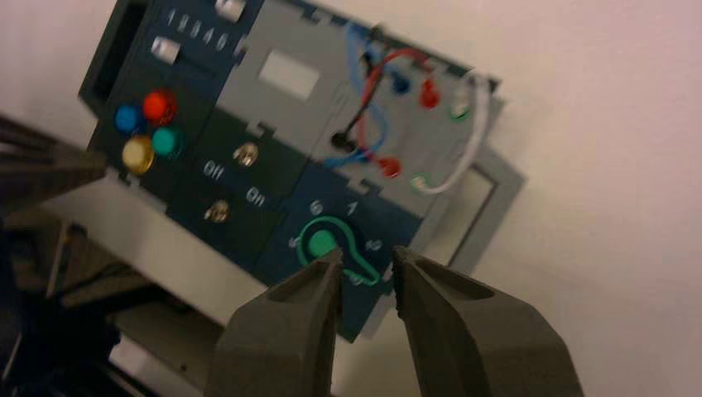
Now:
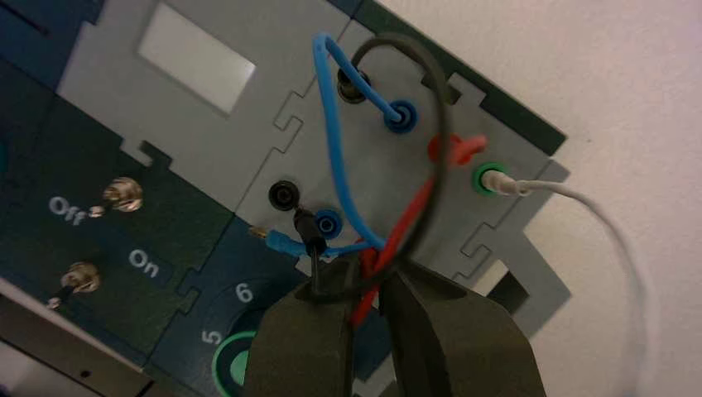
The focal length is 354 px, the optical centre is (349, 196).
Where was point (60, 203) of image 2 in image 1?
[210, 165]
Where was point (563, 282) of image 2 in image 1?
[521, 172]
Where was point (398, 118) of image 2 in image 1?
[401, 85]
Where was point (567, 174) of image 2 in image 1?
[505, 101]
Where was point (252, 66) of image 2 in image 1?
[319, 74]
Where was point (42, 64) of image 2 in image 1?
[210, 90]
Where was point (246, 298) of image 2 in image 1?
[318, 211]
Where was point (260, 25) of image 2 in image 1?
[322, 51]
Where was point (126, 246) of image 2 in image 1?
[245, 187]
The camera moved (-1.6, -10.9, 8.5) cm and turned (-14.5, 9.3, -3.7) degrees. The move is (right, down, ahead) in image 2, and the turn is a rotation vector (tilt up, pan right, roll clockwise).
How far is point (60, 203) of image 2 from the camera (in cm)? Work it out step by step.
Same point in image 1: (210, 165)
Lens distortion: small
Without the rotation = (210, 165) rotated by (14.5, -9.3, 3.7) degrees = (132, 51)
Parallax in y = 51 - 203 = -152 px
Pixels from centre = 51 - 196 = -145 px
Depth = (focal length * move down - pixels from centre * move ahead) / parallax = (354 * (-10.9) - (-145) * 8.5) / (-152) = (-3858.6 - (-1232.5)) / (-152) = -2626.1 / (-152) = 17.3 cm
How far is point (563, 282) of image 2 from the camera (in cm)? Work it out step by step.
Same point in image 1: (521, 172)
Lens distortion: small
Without the rotation = (521, 172) rotated by (14.5, -9.3, 3.7) degrees = (464, 92)
Parallax in y = 92 - 282 = -190 px
Pixels from centre = 92 - 196 = -104 px
Depth = (focal length * move down - pixels from centre * move ahead) / parallax = (354 * (-10.9) - (-104) * 8.5) / (-190) = (-3858.6 - (-884)) / (-190) = -2974.6 / (-190) = 15.7 cm
